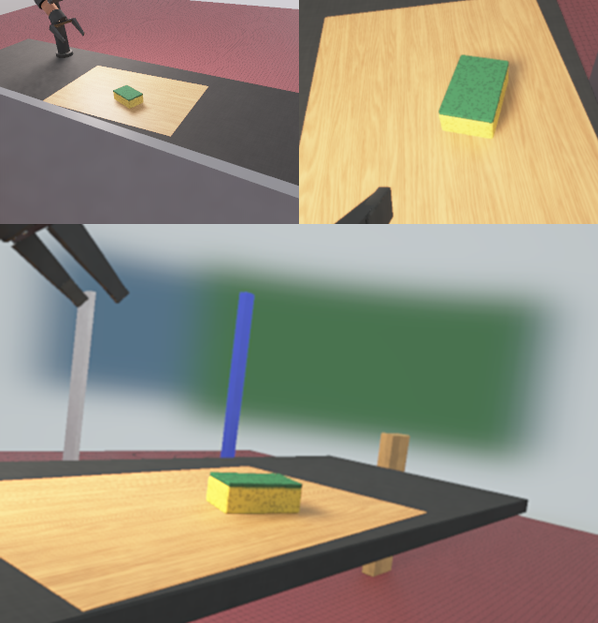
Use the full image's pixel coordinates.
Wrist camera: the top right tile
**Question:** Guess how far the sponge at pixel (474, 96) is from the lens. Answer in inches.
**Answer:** 16.1 inches

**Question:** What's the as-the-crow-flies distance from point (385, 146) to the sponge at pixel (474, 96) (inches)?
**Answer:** 5.1 inches

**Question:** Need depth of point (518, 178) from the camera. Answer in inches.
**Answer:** 14.8 inches

